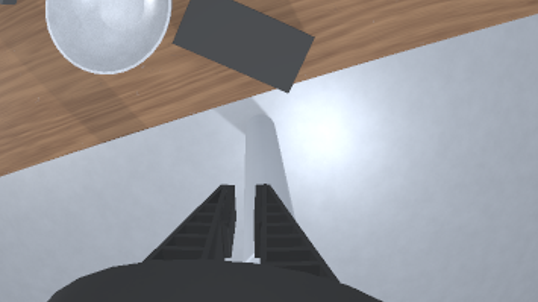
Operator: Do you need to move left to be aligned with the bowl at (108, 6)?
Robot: yes
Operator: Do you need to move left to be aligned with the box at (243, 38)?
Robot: yes
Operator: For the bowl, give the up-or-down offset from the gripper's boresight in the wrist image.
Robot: 6.3 centimetres up
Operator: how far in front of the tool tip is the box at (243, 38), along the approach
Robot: about 27.8 centimetres
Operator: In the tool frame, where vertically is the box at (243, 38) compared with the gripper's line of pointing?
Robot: 2.6 centimetres up
